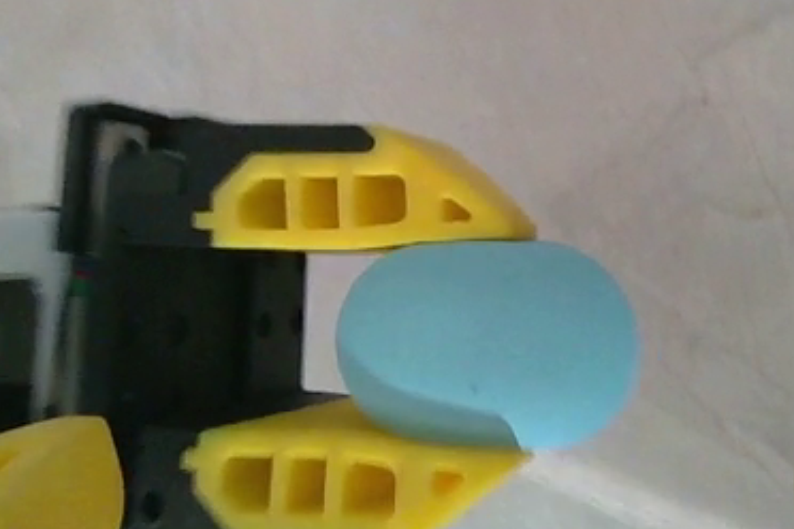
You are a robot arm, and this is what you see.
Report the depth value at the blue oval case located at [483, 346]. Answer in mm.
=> Roughly 157 mm.
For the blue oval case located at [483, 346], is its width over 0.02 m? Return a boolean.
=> True
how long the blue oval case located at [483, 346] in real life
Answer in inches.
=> Maybe 2.3 in.
